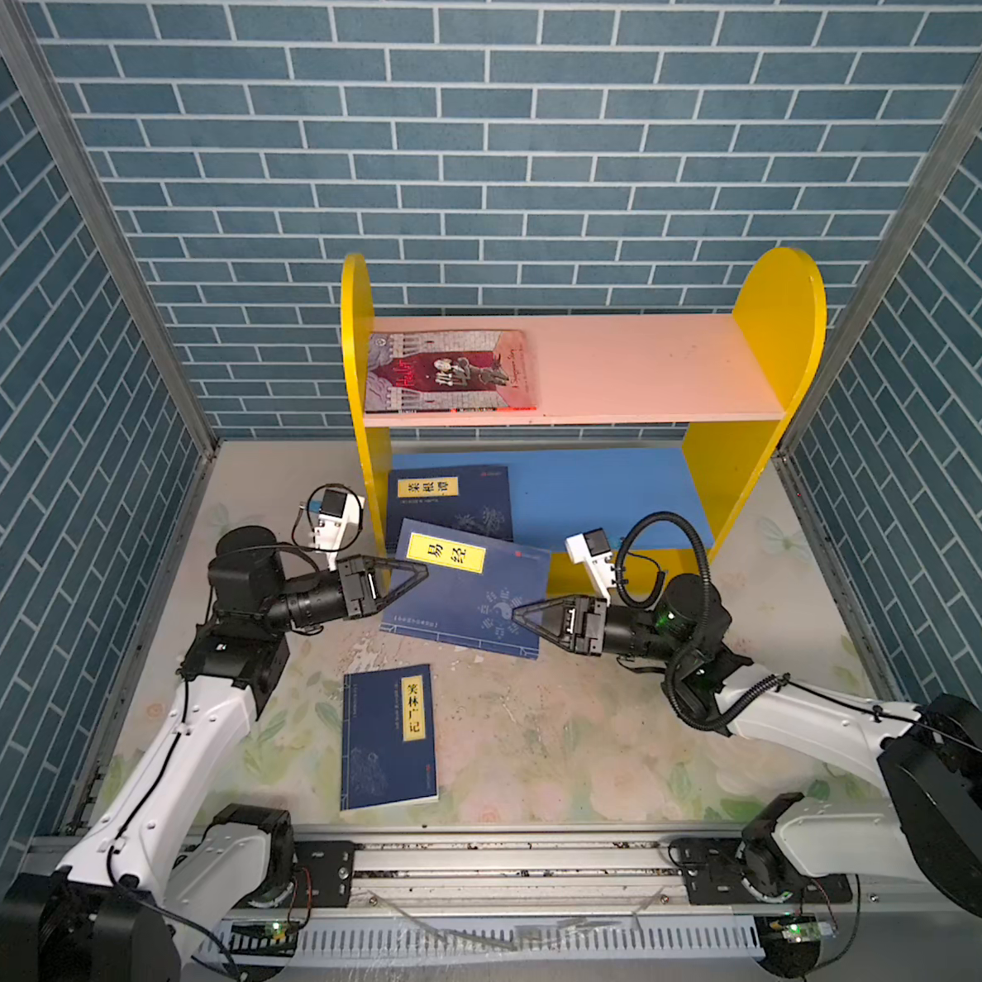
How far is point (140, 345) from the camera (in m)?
1.06
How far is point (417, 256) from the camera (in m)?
0.98
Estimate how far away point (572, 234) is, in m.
0.95
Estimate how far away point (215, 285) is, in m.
1.03
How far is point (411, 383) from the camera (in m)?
0.73
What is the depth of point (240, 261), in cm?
99.2
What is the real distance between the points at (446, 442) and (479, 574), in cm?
59.8
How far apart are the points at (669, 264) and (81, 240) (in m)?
0.90
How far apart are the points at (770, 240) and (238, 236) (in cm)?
84.1
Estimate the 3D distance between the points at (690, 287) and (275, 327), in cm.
72.8
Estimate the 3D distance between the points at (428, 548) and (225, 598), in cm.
23.0
